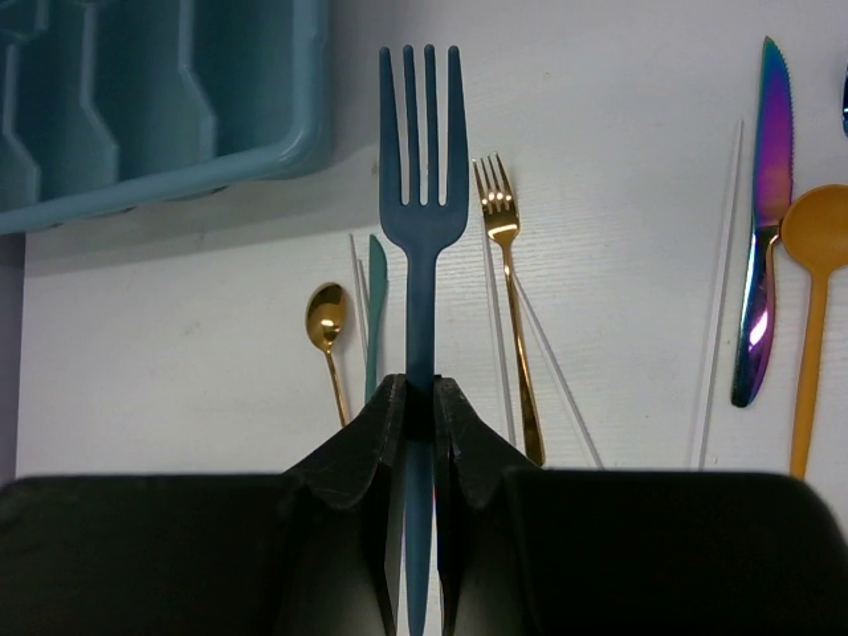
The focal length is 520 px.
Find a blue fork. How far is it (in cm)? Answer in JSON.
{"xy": [422, 228], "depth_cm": 13.1}
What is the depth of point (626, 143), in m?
0.333
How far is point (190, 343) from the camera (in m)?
0.480
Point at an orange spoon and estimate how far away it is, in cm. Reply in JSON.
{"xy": [814, 231], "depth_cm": 27.8}
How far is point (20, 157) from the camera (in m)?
0.513
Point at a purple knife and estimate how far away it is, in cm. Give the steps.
Location: (773, 151)
Edge pixels: (752, 400), (783, 57)
Size in pixels = sqrt((783 - 752)^2 + (400 - 57)^2) = 344 px
Physical size ≈ 19.8 cm
Distance from the camera = focal length * physical size / size in pixels = 520 * 19.8 / 344 = 29.9 cm
